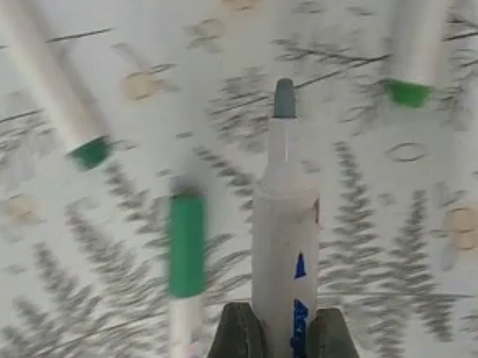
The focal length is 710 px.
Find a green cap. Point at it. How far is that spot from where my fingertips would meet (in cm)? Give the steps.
Where the fingertips would meet: pixel (290, 325), depth ≈ 14.9 cm
Green cap: pixel (188, 206), depth ≈ 21.8 cm
Forward = object depth - fingertip depth = 21.8 - 14.9 = 6.9 cm
Right of the fingertips ≈ -3.2 cm
Down from the fingertips ≈ -2.8 cm
Total distance = √(forward² + right² + down²) = √(6.9² + (-3.2)² + (-2.8)²) = 8.1 cm
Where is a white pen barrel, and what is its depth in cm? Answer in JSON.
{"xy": [429, 28], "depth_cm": 19.7}
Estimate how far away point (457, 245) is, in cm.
21.9
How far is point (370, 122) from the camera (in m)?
0.213
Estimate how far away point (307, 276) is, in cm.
13.6
